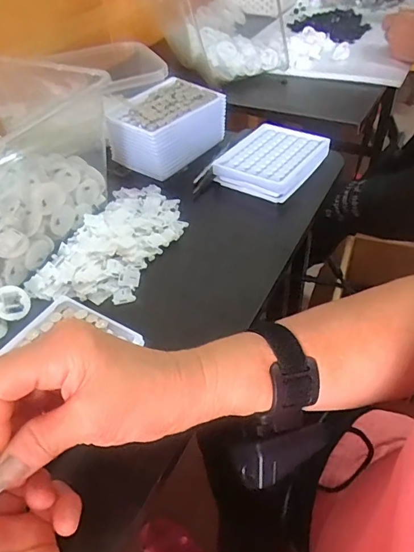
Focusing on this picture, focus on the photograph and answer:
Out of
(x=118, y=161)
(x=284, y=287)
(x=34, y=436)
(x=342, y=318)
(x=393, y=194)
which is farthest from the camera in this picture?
(x=393, y=194)

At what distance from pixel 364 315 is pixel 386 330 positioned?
1.9cm

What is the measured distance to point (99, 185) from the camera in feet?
1.639

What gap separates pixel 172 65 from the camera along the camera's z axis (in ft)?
2.949

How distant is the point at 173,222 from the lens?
0.490 m

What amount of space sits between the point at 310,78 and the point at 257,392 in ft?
2.146

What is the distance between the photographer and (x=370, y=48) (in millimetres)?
823

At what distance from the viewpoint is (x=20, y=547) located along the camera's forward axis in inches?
9.88

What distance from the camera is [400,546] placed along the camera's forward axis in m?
0.229

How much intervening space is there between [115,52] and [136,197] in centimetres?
29.8

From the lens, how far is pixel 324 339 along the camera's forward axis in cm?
31.2

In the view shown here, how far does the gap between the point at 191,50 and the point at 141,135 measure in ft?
0.959

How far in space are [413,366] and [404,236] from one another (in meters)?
0.683

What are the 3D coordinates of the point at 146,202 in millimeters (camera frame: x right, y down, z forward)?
(-72, -88, 526)

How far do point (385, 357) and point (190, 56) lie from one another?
63.1 centimetres

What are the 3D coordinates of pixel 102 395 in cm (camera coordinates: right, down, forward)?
(-5.4, 6.2, 22.9)

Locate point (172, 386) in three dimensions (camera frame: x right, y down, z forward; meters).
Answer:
(-0.020, 0.062, 0.249)

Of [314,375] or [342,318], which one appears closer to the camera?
[314,375]

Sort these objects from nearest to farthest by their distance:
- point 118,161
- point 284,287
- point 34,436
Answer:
point 34,436 → point 118,161 → point 284,287

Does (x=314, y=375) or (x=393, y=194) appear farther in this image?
(x=393, y=194)

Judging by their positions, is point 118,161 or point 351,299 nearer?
point 351,299

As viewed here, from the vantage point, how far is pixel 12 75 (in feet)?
1.612

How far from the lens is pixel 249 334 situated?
0.303m
